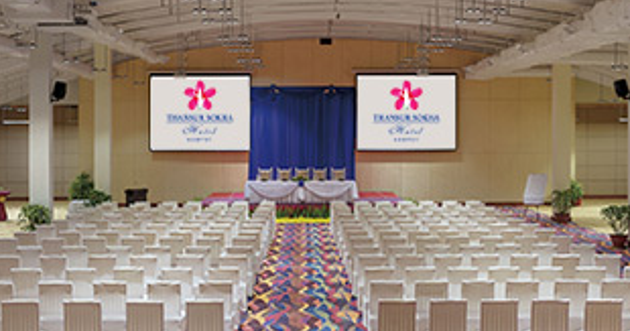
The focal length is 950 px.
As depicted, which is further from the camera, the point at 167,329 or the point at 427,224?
the point at 427,224

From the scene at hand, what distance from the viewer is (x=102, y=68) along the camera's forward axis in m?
31.4

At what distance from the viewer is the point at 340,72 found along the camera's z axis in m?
35.6

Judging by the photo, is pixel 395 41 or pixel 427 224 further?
pixel 395 41

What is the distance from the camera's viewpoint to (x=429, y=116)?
3490 centimetres

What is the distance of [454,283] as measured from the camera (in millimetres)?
12426

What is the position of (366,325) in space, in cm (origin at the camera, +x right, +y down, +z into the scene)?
(65, 202, 1193)

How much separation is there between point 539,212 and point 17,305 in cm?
2630

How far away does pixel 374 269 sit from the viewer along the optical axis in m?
12.6

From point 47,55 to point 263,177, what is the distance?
38.2 ft

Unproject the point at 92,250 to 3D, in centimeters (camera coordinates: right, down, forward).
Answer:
(-368, 141, 1560)

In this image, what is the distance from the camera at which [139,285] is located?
39.8 ft

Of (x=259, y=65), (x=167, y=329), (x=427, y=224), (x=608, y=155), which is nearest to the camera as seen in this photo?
(x=167, y=329)

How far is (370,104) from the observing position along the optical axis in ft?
114

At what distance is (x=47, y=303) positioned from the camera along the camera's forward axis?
11189 mm

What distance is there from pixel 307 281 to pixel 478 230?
3.69 m

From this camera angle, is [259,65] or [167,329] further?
[259,65]

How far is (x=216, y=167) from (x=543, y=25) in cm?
1373

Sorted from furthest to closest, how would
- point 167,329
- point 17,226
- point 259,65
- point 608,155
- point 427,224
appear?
1. point 608,155
2. point 259,65
3. point 17,226
4. point 427,224
5. point 167,329

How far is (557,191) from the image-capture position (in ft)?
96.5

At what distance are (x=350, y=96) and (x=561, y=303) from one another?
25581 millimetres

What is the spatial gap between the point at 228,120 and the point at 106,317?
23715mm

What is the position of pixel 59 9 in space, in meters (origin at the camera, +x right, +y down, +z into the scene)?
(-5.26, -3.22, 19.59)
